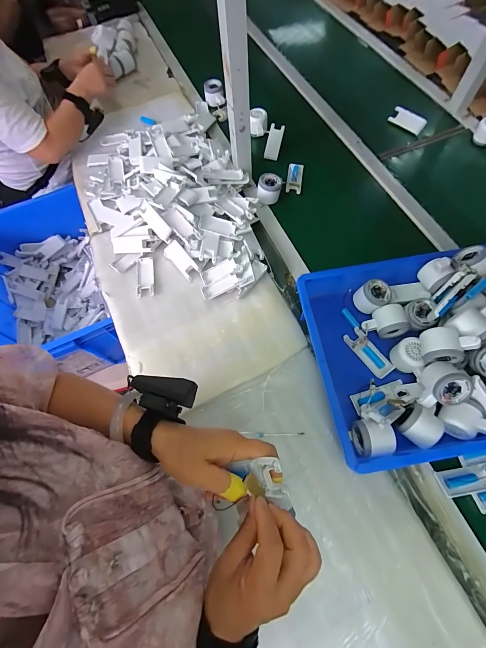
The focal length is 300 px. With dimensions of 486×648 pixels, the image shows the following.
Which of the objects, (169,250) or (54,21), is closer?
(169,250)

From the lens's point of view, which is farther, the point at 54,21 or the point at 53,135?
the point at 54,21

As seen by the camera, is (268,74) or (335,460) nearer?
(335,460)

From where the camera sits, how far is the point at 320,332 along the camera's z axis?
600 millimetres

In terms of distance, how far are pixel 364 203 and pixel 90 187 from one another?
76.3 centimetres

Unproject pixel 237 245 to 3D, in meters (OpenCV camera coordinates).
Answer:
(-0.012, -0.183, 0.700)

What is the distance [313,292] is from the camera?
2.081 feet

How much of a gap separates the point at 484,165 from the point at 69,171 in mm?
1254

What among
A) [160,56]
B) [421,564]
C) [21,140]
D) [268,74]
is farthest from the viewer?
[160,56]

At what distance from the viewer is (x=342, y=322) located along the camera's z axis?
24.05 inches

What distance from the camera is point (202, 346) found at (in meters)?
0.619

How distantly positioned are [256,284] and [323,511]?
44.5cm

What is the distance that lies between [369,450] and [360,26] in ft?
4.971

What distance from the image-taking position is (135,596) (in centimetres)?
23.2

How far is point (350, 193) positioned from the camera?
0.875 meters

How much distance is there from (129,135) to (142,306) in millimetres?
547

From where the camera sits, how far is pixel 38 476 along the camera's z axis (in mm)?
227

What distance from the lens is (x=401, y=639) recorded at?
425 mm

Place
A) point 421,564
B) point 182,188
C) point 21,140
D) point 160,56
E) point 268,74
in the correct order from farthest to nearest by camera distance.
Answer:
point 160,56
point 268,74
point 21,140
point 182,188
point 421,564

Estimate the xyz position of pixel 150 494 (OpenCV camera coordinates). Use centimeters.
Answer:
(-9.2, 17.0, 29.8)

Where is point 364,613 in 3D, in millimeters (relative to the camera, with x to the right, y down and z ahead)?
(179, 427, 440)

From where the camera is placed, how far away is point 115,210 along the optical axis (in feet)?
2.459

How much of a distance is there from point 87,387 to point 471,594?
0.621 metres
